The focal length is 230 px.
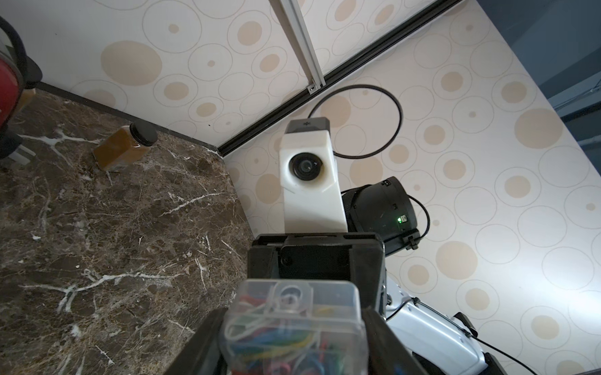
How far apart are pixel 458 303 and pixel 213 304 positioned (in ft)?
2.228

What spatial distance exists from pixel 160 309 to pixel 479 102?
929 mm

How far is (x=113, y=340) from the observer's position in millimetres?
302

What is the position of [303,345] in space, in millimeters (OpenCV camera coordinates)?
(1, 47, 71)

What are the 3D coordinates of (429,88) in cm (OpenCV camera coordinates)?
(39.8, -28.9, 72.8)

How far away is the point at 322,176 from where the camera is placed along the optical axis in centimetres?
14.9

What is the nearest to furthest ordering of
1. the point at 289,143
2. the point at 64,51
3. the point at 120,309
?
the point at 289,143
the point at 120,309
the point at 64,51

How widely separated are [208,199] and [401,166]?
0.596 meters

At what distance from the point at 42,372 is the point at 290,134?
1.183 feet

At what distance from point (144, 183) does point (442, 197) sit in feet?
2.585

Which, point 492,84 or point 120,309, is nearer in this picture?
point 120,309

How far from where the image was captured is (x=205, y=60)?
527mm

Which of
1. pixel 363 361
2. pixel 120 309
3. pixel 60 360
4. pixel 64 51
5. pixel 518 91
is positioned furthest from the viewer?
pixel 518 91

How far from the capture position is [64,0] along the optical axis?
0.326 m

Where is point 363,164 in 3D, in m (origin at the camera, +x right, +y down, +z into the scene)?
(0.206, -0.072, 0.767)

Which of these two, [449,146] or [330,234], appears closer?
[330,234]

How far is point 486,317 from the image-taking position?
65.4cm

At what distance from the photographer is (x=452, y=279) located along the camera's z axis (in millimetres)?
681

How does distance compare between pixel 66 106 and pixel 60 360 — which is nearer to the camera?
pixel 60 360

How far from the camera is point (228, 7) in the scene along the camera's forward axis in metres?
0.450

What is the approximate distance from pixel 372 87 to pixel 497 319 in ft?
2.405

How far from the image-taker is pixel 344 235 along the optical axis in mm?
174

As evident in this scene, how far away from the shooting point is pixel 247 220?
787 millimetres
